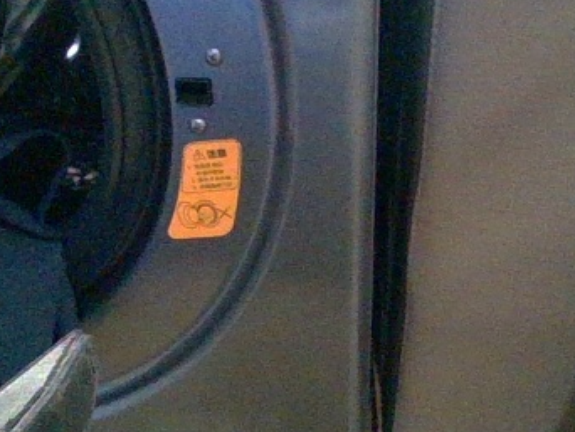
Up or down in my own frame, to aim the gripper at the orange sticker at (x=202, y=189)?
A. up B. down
B
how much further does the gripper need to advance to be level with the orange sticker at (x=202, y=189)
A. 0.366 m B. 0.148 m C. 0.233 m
C
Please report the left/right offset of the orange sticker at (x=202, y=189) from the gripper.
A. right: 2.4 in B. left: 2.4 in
B
